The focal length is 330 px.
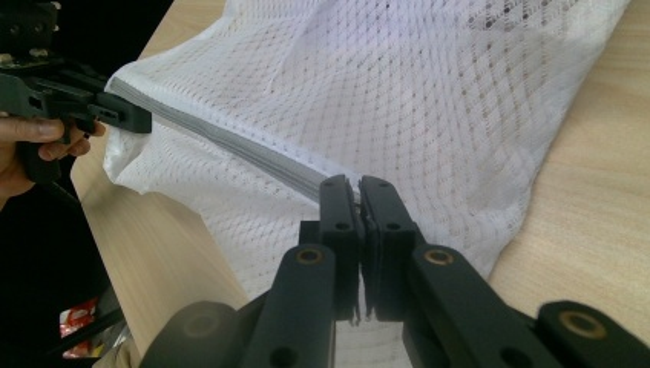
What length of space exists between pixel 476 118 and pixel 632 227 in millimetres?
67

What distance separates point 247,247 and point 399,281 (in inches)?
5.11

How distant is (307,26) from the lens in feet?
0.748

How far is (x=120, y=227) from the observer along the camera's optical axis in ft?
1.070

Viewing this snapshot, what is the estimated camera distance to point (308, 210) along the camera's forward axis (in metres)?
0.168

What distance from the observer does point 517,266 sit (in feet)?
0.418

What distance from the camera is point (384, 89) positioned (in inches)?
7.24

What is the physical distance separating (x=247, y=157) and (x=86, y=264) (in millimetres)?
1466

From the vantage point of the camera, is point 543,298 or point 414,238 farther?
point 543,298

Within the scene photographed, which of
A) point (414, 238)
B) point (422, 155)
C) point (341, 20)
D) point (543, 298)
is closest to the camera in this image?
point (414, 238)

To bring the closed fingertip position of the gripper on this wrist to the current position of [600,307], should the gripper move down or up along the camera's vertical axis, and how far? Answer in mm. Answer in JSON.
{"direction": "down", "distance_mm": 35}

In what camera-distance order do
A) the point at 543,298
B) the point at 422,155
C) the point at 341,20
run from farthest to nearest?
the point at 341,20 > the point at 422,155 > the point at 543,298

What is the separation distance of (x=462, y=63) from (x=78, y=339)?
165.1 centimetres

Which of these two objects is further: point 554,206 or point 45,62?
point 45,62

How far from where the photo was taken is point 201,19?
16.10 inches

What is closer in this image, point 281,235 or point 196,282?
point 281,235

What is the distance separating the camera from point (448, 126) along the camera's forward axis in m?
0.155

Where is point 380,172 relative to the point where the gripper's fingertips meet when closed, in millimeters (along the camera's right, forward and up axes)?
(19, 51, 12)

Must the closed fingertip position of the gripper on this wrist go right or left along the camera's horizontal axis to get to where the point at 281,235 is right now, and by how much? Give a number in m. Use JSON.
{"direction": "left", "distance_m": 0.032}

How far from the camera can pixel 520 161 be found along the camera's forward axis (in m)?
0.133

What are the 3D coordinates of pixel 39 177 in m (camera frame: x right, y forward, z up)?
(-0.240, 0.278, 0.005)

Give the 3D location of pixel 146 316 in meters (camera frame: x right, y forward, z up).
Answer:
(-0.136, 0.254, -0.102)

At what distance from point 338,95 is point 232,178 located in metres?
0.078

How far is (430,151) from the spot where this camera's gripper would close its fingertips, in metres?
0.065

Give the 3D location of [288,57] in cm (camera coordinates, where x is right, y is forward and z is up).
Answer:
(-2.5, 23.2, 8.8)

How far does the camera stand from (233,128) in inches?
7.19

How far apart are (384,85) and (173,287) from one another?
205 millimetres
